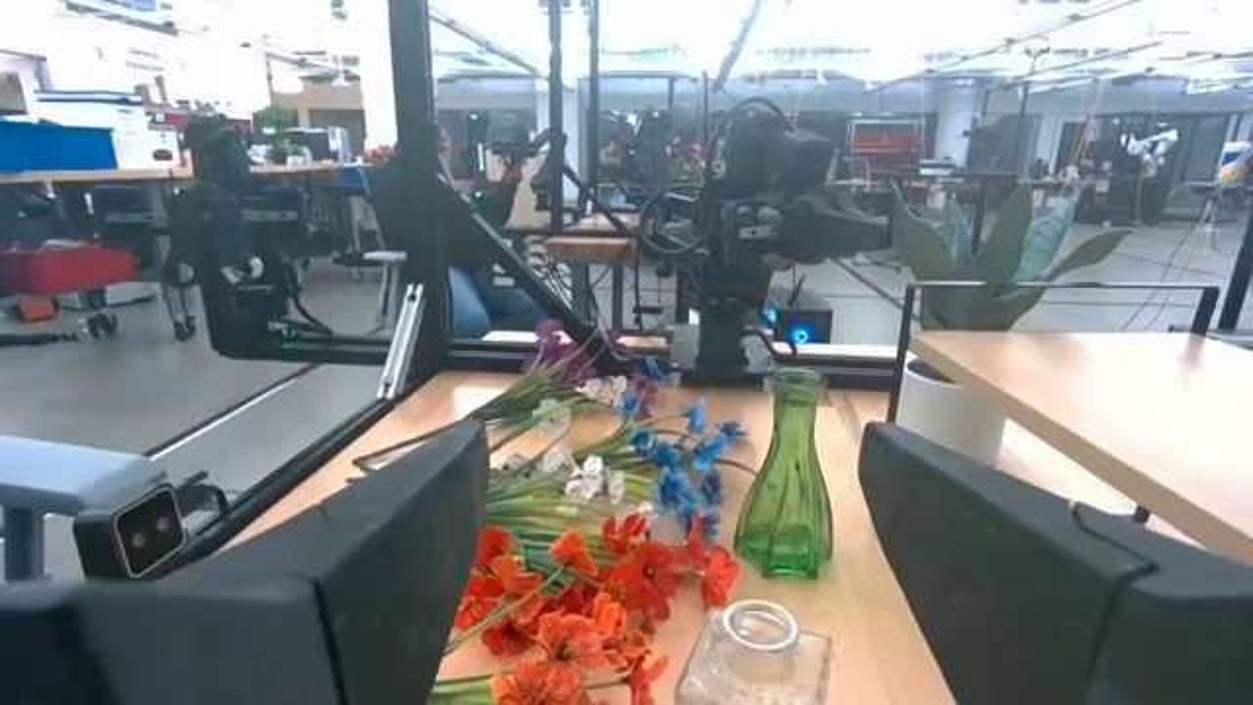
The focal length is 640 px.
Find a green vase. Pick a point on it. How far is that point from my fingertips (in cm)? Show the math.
Where the fingertips would meet: pixel (688, 458), depth ≈ 10.9 cm
Green vase: pixel (786, 516), depth ≈ 40.8 cm
Ahead = object depth - fingertip depth = 40.8 - 10.9 = 29.9 cm
Right of the fingertips ≈ 9.2 cm
Down from the fingertips ≈ 8.8 cm
Distance = √(ahead² + right² + down²) = √(29.9² + 9.2² + 8.8²) = 32.5 cm
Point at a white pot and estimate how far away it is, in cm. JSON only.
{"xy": [946, 414], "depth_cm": 54.3}
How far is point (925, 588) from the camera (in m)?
0.090
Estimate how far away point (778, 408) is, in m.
0.402
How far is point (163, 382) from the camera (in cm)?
279.2
